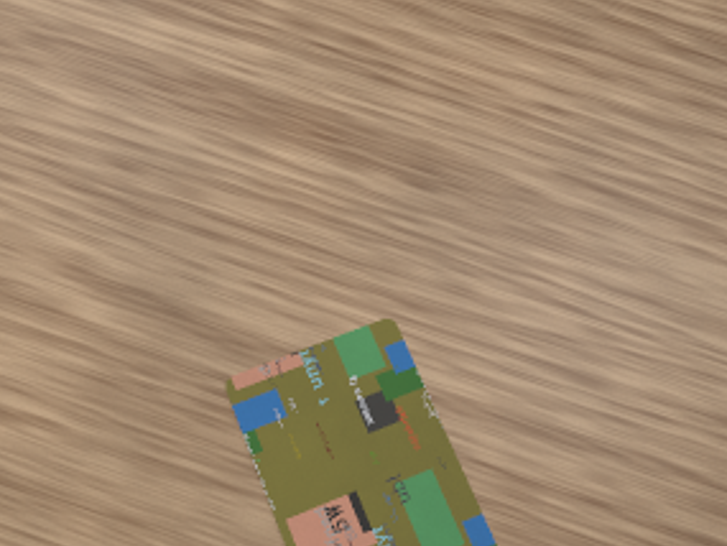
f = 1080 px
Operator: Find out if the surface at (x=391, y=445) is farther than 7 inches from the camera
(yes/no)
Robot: Yes.
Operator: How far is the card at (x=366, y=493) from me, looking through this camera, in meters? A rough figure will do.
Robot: Approx. 0.30 meters.
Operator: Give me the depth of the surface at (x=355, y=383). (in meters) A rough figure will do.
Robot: Approx. 0.32 meters.
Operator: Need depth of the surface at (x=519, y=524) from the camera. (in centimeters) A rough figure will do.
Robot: Approx. 30 centimeters.
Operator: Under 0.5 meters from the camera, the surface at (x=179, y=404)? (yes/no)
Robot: Yes.
